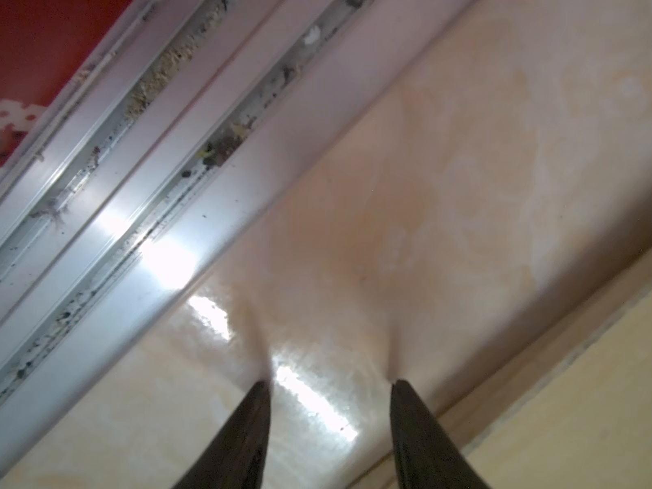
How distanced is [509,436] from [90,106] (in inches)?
8.06

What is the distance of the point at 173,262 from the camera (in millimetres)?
96

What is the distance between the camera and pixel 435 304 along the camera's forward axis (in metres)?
0.092

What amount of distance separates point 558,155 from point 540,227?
0.021 m

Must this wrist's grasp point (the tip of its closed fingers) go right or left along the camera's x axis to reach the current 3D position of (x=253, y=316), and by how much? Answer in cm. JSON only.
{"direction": "left", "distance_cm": 2.4}

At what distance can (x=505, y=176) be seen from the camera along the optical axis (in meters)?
0.083

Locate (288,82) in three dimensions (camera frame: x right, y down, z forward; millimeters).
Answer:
(-12, -49, 89)

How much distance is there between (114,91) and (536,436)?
0.689 feet

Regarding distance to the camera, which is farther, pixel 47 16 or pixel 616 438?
pixel 616 438

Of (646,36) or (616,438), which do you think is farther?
(616,438)

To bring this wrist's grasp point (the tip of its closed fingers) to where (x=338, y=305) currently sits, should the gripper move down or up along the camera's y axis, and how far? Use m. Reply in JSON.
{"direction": "up", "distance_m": 0.031}

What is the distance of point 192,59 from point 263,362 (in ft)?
0.366

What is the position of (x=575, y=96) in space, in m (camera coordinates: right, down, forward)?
(0.072, -0.040, 0.078)

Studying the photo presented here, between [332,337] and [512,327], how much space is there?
64 mm

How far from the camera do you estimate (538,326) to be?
0.098 metres

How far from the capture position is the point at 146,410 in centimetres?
9.5

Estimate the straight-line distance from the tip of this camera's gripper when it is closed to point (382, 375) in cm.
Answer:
2.0

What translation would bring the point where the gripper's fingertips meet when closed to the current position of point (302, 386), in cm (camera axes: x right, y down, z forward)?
(-0.9, -0.3, 0.1)

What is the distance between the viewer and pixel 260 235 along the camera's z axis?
0.269 feet

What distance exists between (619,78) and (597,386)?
0.100m

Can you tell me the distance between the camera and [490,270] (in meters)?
0.091

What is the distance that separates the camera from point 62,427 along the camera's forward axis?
9.5cm

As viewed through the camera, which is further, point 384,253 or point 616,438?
point 616,438

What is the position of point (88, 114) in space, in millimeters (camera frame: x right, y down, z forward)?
(-97, -50, 113)

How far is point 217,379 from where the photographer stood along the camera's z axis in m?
0.094
